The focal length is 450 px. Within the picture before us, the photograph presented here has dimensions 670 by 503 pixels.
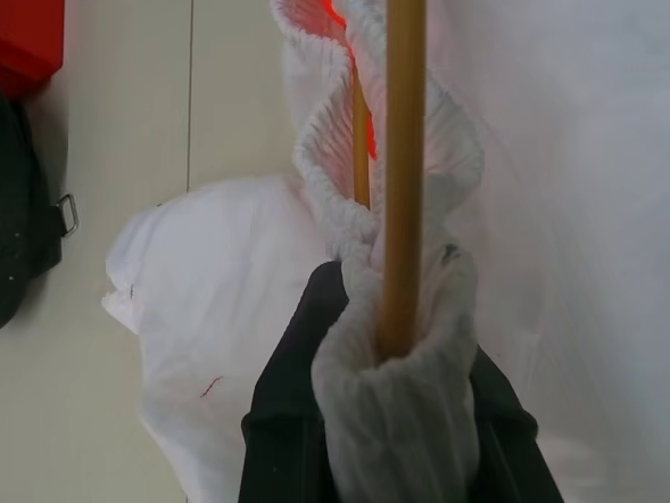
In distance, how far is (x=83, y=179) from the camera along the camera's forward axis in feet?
1.201

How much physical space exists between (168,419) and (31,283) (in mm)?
250

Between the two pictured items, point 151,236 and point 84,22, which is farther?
point 84,22

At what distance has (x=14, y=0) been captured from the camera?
0.406 metres

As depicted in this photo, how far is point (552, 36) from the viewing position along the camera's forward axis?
6.02 inches

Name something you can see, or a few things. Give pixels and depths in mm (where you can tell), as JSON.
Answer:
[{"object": "ribbed waistband", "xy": [395, 413], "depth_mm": 62}, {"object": "yellow wire", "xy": [402, 141]}]

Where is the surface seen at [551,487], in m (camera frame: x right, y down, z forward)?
(0.028, 0.031, 0.059)

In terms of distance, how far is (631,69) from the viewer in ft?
0.457

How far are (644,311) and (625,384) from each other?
2.1cm

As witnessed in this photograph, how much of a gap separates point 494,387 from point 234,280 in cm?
16.4

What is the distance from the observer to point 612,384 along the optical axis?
12.8 centimetres

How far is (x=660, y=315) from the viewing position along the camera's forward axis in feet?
0.409

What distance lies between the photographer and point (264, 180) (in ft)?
0.721

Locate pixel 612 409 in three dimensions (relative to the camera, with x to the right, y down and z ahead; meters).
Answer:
(0.078, 0.044, 0.127)

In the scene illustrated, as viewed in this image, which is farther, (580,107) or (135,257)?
(135,257)

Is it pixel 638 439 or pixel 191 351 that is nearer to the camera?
pixel 638 439

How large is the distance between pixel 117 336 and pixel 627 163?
0.970 ft

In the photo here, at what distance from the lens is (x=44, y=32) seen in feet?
1.396
